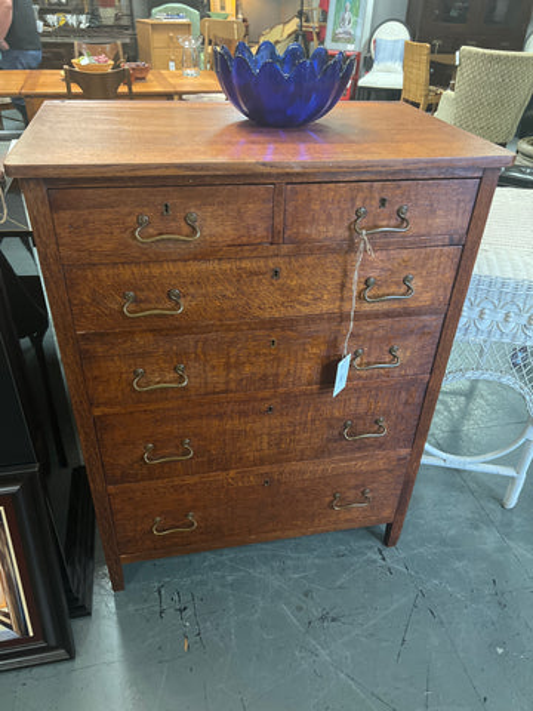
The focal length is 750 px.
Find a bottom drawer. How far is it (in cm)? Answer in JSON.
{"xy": [255, 505], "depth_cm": 166.3}
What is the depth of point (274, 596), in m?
1.72
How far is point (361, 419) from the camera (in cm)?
157.6
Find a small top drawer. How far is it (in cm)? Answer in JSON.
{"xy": [159, 221], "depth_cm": 123.4}
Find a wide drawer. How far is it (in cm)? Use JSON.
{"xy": [255, 289], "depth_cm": 133.9}
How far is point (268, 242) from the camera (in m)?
1.29
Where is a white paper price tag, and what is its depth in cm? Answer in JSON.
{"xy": [342, 375], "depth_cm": 145.5}
